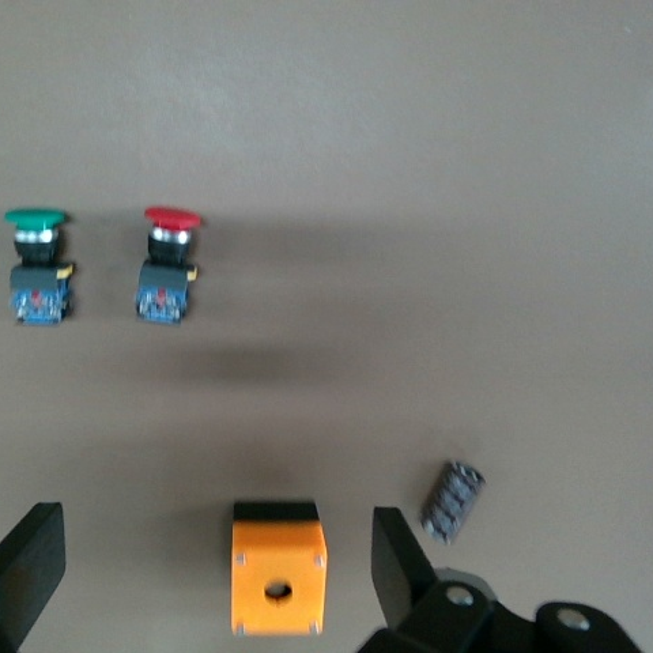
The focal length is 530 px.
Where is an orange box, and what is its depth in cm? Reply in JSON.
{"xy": [279, 576], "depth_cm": 39.9}
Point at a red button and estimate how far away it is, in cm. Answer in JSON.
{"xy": [168, 263], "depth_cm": 36.6}
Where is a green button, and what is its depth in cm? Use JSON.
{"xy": [37, 260], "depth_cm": 35.9}
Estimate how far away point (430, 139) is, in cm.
36.9
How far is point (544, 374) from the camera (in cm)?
42.6
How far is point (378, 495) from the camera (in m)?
0.454
